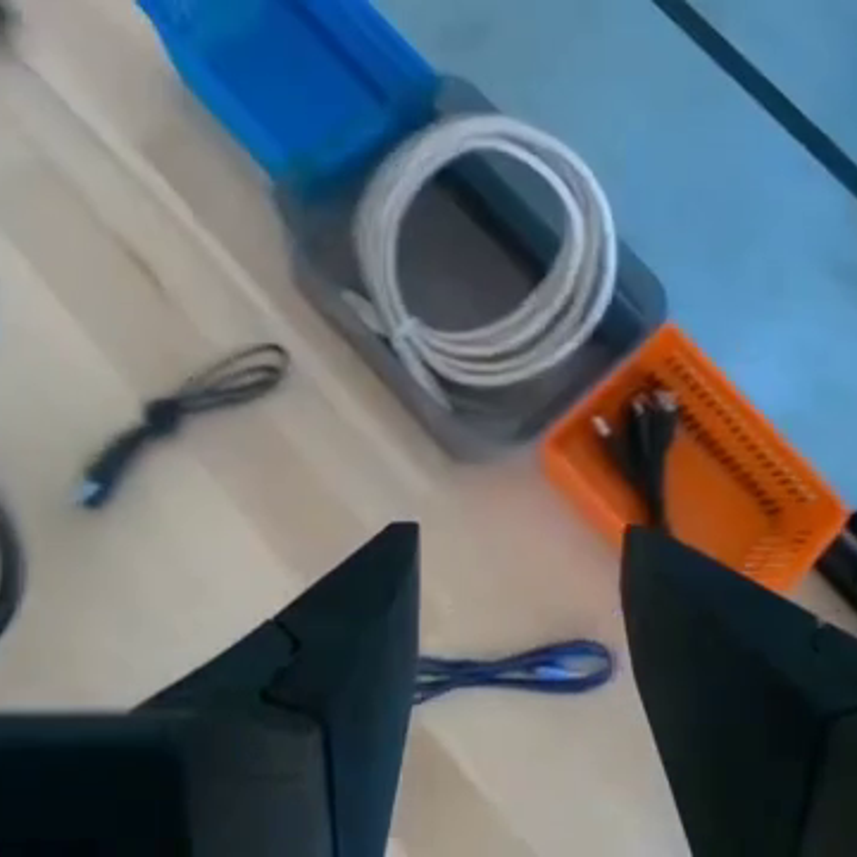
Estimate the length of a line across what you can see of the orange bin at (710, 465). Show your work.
Physical span ≈ 15.6 cm
Edges: (598, 388), (792, 591)
Span in the image = √((792 - 598)² + (591 - 388)²) = 281 px
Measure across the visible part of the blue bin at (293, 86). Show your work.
Physical span ≈ 14.6 cm
Edges: (194, 90), (436, 90)
Span in the image = 436 - 194 = 242 px
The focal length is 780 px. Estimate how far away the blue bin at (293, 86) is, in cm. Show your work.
Depth = focal length × physical span / span in the image = 780 × 14.6 / 242 = 47.1 cm
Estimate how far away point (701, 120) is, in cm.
167.6
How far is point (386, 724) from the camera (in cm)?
7.8
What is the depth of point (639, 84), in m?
1.670
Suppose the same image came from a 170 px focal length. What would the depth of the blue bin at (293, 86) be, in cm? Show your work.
Depth = focal length × physical span / span in the image = 170 × 14.6 / 242 = 10.3 cm
